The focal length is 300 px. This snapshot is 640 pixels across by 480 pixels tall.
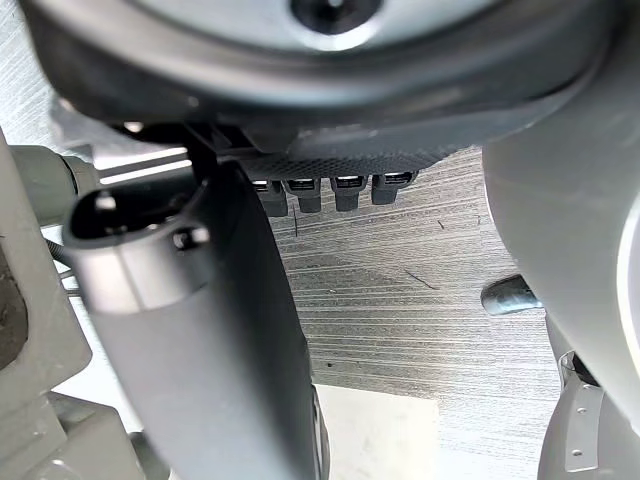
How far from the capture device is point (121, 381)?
5.4cm

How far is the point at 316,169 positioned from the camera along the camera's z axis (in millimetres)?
80

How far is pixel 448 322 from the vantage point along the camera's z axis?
63.2 centimetres

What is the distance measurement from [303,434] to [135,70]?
0.267 ft

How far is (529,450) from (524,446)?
0.013 m

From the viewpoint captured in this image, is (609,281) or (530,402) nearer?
(609,281)

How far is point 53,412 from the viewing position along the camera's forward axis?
7.71 inches

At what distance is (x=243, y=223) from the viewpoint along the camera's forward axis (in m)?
0.059

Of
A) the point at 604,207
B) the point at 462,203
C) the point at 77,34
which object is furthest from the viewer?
the point at 462,203

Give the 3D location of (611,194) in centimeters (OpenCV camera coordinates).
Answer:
(6.0, -1.1, 6.2)

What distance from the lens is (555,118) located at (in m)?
0.064

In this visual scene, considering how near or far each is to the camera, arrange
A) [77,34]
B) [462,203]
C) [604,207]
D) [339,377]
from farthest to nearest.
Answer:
1. [339,377]
2. [462,203]
3. [604,207]
4. [77,34]

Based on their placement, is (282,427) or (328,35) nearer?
(328,35)

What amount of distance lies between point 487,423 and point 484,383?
0.101 meters

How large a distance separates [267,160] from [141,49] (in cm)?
3.4

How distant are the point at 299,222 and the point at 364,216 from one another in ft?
0.475

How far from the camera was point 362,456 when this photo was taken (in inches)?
26.75

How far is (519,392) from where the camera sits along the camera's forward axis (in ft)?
2.016

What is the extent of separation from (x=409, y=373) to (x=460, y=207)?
392 millimetres

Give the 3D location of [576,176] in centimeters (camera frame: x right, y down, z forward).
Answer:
(5.4, -1.5, 6.5)

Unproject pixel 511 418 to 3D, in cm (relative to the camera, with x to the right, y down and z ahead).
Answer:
(39.6, 36.8, 63.9)

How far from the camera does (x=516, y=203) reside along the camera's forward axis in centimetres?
8.1

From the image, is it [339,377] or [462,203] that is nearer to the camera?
[462,203]
